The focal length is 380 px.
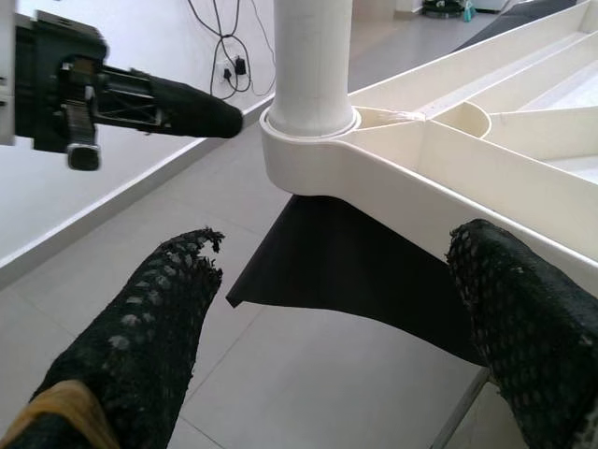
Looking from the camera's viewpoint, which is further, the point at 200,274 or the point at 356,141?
the point at 356,141

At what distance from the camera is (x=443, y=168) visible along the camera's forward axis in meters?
0.213

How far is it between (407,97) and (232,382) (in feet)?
2.546

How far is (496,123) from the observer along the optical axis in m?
0.238

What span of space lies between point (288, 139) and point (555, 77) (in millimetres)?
279

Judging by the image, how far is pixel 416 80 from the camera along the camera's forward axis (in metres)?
0.286

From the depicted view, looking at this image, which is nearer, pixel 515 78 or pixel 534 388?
pixel 534 388

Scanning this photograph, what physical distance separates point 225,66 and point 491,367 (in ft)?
4.948

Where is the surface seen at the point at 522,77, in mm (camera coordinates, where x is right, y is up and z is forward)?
(177, 114, 301)

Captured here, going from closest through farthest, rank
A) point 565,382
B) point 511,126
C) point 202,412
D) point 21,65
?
point 565,382 → point 21,65 → point 511,126 → point 202,412

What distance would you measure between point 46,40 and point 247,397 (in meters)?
0.822

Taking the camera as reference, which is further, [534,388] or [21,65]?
[21,65]

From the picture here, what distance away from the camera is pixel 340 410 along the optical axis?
821 millimetres

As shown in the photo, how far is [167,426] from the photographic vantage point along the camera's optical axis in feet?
0.220

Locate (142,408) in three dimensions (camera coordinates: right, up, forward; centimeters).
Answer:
(-2.5, -3.0, 6.0)

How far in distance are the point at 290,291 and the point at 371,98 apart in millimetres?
163

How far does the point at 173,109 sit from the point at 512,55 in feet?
1.079

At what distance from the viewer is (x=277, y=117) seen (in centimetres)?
21.1

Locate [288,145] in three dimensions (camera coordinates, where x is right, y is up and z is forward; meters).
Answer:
(-0.007, 0.042, 0.210)

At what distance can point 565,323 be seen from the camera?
0.061 metres

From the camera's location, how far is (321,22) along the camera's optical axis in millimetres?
179

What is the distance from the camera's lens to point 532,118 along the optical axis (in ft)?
0.779

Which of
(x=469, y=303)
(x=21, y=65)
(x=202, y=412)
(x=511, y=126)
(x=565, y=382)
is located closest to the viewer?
(x=565, y=382)
